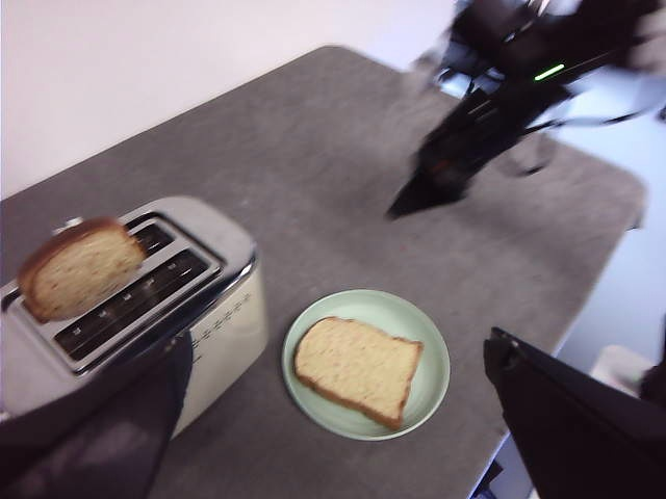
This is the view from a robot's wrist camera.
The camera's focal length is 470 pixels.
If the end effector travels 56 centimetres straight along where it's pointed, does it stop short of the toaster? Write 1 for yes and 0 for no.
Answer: 0
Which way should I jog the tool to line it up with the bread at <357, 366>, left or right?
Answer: right
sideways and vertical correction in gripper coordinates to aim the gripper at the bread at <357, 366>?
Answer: right: 1.9 centimetres, down: 25.3 centimetres
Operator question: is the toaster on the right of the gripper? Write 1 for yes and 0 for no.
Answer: 0
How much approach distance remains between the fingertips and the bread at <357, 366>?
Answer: 36.8 centimetres
